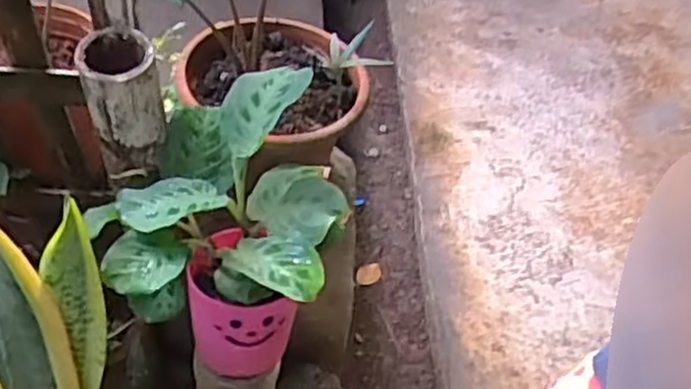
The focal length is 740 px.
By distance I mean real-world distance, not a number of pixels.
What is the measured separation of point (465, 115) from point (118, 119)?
1.501 m

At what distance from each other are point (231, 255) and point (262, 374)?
198 mm

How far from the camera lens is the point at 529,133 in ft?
6.375

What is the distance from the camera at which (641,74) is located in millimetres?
2116

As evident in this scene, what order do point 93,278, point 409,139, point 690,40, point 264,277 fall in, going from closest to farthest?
1. point 93,278
2. point 264,277
3. point 409,139
4. point 690,40

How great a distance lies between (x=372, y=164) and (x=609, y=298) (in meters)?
0.647

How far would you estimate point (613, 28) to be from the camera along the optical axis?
229.1cm

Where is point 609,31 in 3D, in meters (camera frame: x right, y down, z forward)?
(0.811, -0.501, 2.277)

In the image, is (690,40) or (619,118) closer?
(619,118)

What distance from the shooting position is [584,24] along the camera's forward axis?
229.3 centimetres

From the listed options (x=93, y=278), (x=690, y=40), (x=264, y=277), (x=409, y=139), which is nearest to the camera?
(x=93, y=278)

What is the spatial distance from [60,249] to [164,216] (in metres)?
0.102

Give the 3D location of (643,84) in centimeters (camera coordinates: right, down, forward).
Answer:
(83.7, -30.9, 208.3)

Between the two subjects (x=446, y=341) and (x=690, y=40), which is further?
(x=690, y=40)

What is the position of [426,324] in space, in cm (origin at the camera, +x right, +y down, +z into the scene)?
(16.9, 27.2, 155.1)

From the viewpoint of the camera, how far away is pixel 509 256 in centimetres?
165.8

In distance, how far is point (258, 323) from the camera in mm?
693

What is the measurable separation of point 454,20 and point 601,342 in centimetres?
116.7

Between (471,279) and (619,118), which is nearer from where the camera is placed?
(471,279)

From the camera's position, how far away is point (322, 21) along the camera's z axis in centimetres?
229.1

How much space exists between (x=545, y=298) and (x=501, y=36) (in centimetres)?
96.8

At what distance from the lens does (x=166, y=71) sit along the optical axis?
110.7 cm

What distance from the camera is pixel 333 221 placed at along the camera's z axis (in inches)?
23.57
